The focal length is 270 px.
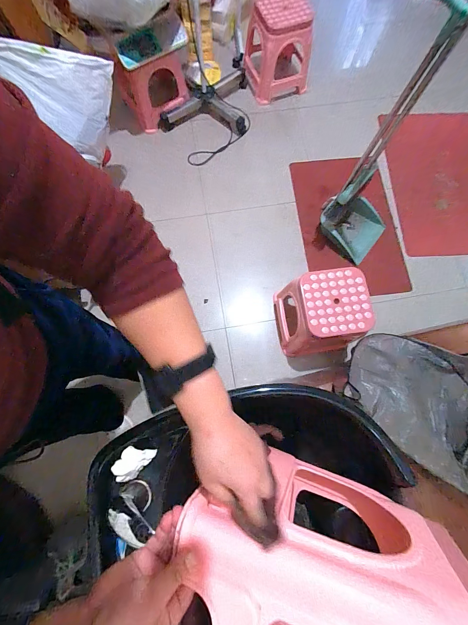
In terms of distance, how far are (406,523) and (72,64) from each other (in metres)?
1.467

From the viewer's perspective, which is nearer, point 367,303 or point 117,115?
point 367,303

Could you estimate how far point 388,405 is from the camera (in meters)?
0.553

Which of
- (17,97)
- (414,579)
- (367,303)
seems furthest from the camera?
(367,303)

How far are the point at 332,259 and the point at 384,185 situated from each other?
417mm

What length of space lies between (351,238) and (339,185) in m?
0.289

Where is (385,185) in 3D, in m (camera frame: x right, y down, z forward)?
(0.744, -0.625, 1.312)

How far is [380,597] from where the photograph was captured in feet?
0.835

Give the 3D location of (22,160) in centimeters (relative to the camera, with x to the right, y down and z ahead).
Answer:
(-15.4, -11.2, 19.8)

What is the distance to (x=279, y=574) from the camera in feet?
0.903

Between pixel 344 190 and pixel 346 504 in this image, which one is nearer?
pixel 346 504

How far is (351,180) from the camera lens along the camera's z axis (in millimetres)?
1147

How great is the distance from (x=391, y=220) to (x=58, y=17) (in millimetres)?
1938

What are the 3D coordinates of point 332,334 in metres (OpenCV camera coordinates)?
(0.347, 0.078, 0.940)

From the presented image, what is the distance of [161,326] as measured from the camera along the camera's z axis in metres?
0.270

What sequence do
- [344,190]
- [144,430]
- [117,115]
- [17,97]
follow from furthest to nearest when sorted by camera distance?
[117,115] → [344,190] → [144,430] → [17,97]

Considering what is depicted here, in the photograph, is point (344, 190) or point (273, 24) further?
point (273, 24)

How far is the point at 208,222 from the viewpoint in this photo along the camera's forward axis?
138.3cm

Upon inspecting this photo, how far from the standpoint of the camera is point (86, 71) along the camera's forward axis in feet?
3.008

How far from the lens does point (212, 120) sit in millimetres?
1534

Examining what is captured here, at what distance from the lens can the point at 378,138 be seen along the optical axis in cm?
97.7

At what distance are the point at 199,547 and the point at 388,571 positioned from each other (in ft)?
0.654

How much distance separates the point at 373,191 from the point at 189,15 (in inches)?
47.85
